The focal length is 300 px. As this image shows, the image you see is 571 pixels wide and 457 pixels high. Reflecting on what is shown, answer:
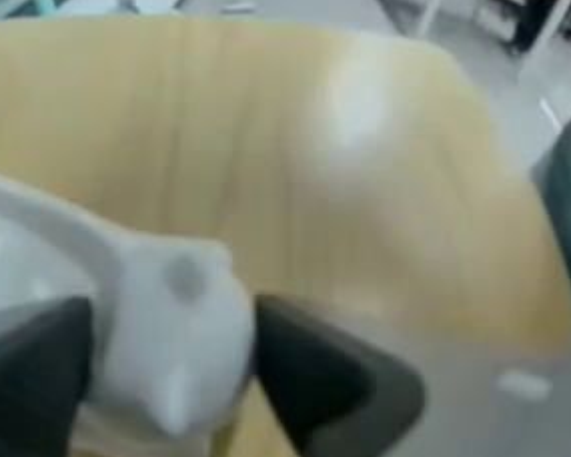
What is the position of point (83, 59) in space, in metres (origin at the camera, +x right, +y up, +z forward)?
(-0.160, 0.137, 0.181)

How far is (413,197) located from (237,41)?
188mm

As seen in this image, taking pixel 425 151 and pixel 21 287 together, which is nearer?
pixel 21 287

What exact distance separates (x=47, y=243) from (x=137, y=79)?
16.2cm

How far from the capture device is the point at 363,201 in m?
0.187

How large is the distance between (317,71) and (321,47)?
4.0 cm

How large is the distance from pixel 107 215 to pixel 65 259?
6.5cm

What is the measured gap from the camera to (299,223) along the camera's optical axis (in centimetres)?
17.0

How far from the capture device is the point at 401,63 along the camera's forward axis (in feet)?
0.876

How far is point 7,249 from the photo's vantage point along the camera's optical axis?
71 millimetres

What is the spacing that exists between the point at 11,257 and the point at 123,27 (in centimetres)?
25.1

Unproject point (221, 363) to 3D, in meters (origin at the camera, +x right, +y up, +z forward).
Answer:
(-0.016, -0.040, 0.088)

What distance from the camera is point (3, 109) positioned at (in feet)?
0.468

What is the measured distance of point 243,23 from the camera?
0.246 metres

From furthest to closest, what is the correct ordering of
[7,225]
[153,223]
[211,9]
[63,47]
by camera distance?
[211,9], [63,47], [153,223], [7,225]

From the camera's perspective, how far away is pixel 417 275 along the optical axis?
0.175 meters

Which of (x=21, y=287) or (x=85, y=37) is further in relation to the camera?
(x=85, y=37)

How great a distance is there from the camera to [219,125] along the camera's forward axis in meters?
0.185

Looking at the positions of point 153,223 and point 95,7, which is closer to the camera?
point 153,223

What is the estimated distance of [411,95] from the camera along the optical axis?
247 mm

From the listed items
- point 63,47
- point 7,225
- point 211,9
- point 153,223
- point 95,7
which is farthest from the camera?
point 211,9

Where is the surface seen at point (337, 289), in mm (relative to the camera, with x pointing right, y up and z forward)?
(26, -30, 160)

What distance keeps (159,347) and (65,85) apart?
0.208 meters
